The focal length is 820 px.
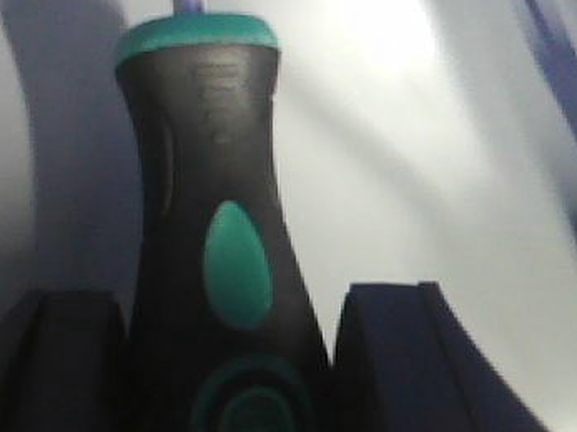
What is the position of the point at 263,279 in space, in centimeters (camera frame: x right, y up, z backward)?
(-0.3, -0.8, -10.2)

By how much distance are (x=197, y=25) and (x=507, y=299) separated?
123 millimetres

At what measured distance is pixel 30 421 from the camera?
0.082 metres

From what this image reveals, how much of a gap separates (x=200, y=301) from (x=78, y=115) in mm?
54

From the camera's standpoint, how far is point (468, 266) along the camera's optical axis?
19.4 centimetres

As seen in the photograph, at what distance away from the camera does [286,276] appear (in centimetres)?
10.6

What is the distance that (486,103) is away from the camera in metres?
0.212

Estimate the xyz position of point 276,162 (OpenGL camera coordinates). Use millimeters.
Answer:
(-2, 11, -164)

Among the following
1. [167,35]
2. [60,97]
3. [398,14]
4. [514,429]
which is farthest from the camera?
[398,14]

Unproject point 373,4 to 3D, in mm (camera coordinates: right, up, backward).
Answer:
(20, 51, -194)

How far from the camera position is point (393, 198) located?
18.3 centimetres

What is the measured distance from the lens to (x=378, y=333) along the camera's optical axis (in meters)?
0.095

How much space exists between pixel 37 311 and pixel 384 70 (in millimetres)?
115

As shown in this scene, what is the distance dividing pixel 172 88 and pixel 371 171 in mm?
83

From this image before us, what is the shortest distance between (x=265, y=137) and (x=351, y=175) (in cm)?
6.6

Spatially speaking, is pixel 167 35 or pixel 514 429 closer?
pixel 514 429

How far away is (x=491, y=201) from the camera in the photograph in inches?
8.04

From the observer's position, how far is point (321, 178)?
6.73 inches

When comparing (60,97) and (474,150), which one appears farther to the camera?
(474,150)

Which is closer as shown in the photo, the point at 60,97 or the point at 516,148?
the point at 60,97

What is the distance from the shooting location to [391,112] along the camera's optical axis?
0.189 m

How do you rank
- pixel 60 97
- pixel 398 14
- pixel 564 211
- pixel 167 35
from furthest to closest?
pixel 564 211
pixel 398 14
pixel 60 97
pixel 167 35
